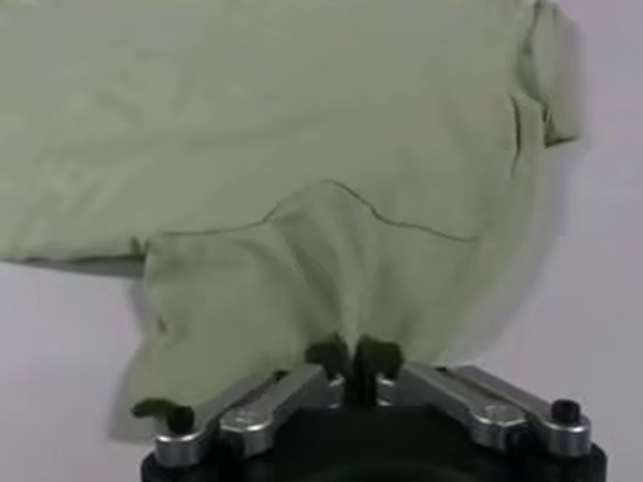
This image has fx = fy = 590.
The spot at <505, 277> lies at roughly 275 millimeters from the camera.
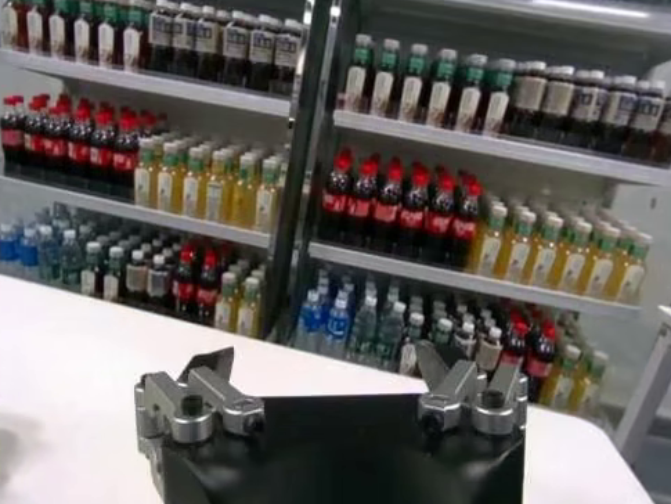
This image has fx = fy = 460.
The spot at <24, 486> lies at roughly 304 millimeters from the camera.
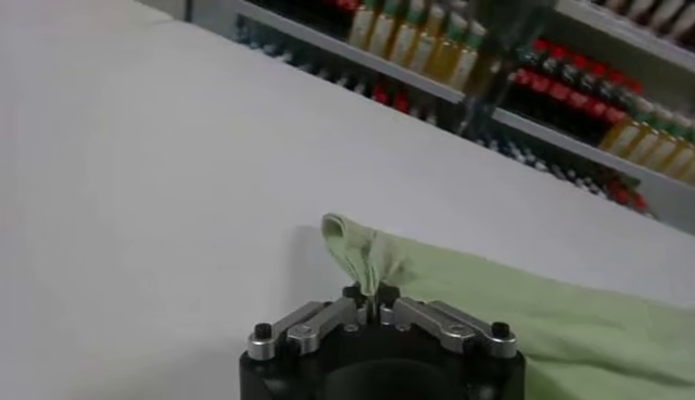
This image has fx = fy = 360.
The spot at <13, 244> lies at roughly 189 millimeters from the camera.
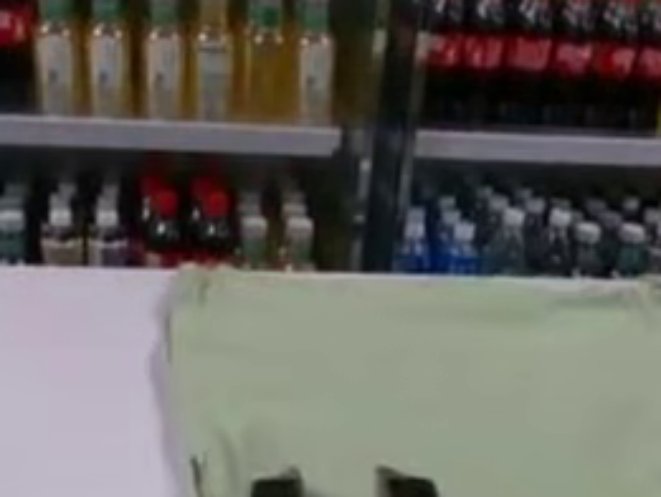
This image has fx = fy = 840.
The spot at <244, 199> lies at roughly 1373 millimeters from the camera.
